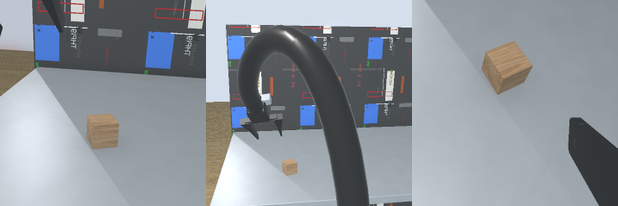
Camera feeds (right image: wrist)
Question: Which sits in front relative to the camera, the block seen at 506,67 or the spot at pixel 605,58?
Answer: The block seen at 506,67 is closer.

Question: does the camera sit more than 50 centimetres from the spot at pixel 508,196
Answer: No

